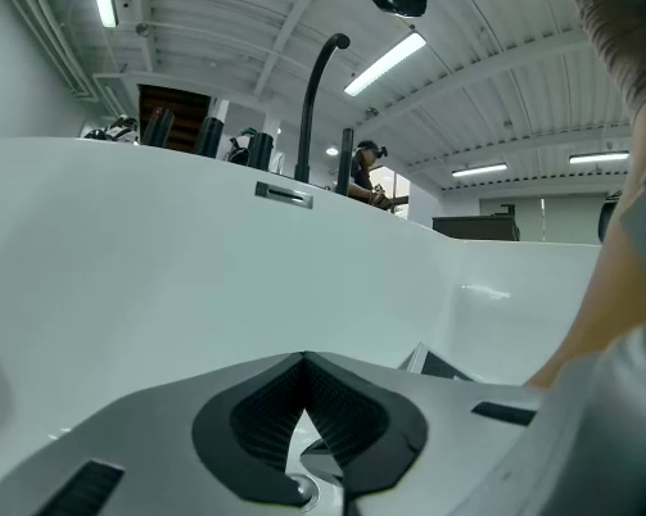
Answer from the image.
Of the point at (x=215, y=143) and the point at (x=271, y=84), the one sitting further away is the point at (x=271, y=84).
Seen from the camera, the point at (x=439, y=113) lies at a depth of 8.0 feet.
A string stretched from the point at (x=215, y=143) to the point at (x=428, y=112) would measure 11.8 feet.
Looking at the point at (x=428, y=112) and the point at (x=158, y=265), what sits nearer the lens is the point at (x=158, y=265).
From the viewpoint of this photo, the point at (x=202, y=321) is 0.9 feet away.
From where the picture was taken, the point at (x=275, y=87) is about 7.7 feet away.
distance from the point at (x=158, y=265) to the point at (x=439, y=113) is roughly 12.6 feet
